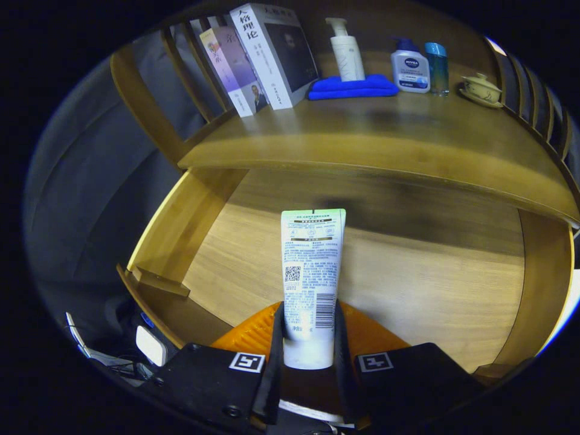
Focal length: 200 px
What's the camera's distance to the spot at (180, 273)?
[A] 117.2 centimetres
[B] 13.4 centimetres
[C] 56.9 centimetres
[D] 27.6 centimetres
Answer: [D] 27.6 centimetres
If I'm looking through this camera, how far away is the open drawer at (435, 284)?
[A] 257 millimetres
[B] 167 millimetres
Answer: [B] 167 millimetres
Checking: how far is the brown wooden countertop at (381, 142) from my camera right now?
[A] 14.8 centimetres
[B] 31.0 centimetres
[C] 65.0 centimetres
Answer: [A] 14.8 centimetres
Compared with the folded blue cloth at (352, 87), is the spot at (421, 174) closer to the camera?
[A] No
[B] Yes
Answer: [B] Yes
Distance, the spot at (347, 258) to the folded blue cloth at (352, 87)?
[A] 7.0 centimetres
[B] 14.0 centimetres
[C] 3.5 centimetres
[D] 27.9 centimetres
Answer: [D] 27.9 centimetres
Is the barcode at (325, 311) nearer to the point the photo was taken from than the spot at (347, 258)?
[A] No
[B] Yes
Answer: [B] Yes
